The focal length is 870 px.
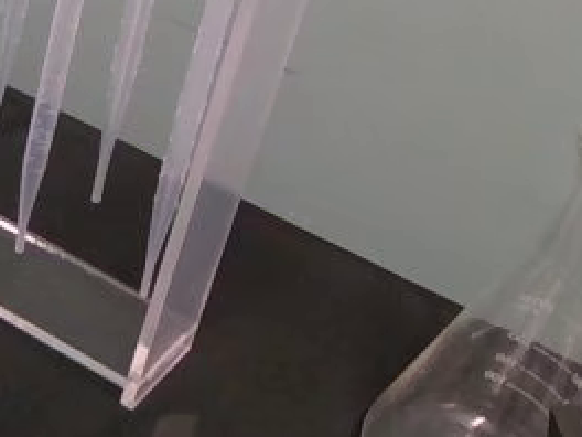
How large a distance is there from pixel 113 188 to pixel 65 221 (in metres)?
0.04

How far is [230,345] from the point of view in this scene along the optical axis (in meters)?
0.36

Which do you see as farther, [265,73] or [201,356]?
[201,356]

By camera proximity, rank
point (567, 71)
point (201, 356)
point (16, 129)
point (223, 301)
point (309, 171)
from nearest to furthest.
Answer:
point (201, 356), point (223, 301), point (16, 129), point (567, 71), point (309, 171)

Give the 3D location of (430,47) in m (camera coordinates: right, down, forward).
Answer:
(0.108, -0.132, 0.658)

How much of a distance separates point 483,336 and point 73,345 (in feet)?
0.49

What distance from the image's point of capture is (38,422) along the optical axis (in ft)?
0.98

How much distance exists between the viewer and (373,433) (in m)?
0.32

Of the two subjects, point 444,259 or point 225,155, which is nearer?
point 225,155

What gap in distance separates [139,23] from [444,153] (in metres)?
0.45

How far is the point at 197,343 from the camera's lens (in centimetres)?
35.9

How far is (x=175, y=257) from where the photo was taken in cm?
28.6

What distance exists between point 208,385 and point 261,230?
118 millimetres

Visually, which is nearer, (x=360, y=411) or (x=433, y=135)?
(x=360, y=411)

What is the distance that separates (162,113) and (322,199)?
15.6cm

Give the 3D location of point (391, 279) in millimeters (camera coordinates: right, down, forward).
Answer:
(51, 30, 443)

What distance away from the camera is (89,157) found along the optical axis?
0.45 m

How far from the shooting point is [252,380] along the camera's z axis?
0.35 meters

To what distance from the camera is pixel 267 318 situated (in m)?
0.39

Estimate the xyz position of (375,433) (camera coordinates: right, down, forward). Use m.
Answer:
(0.031, 0.077, 0.321)

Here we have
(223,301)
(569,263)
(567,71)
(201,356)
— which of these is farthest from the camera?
(567,71)

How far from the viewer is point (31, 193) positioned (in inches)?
12.44

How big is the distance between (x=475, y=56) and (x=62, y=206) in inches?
14.33
